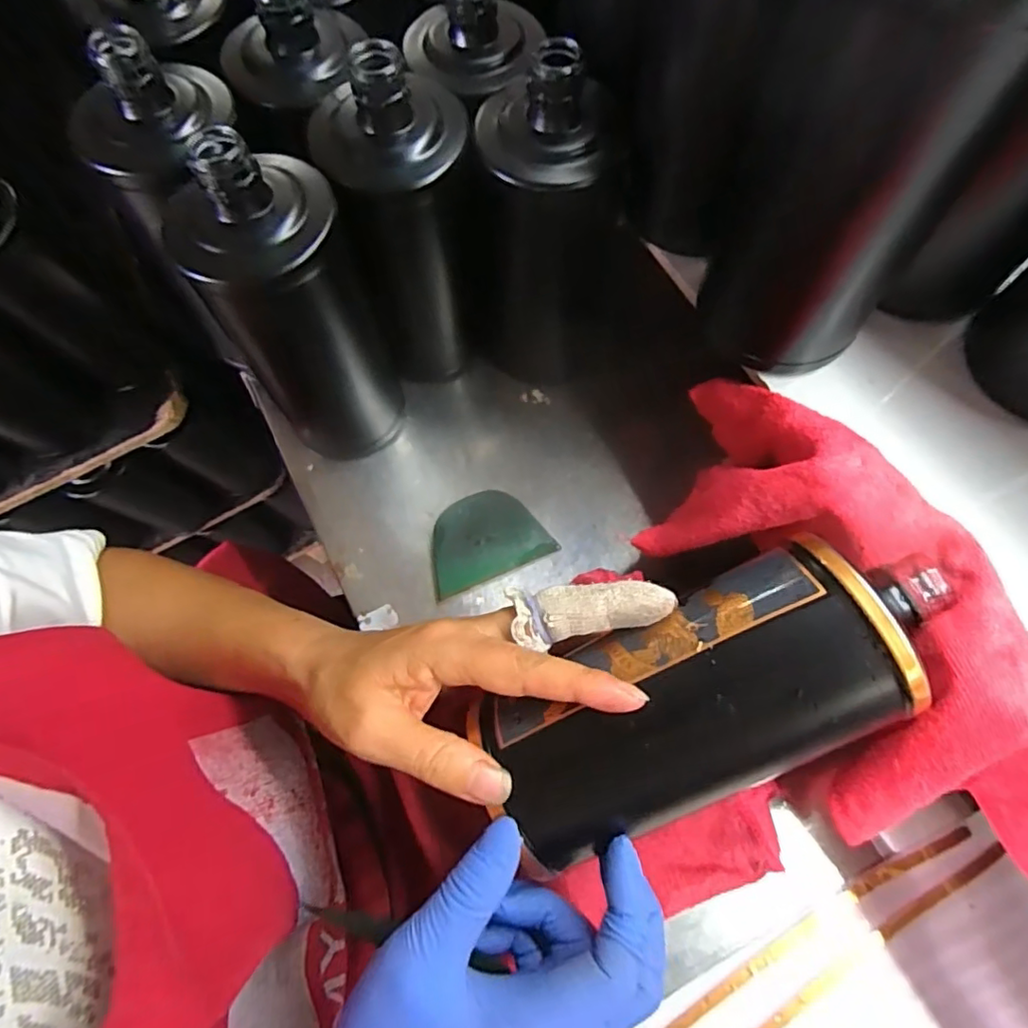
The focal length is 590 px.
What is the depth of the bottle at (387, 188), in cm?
35.5
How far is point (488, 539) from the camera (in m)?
0.38
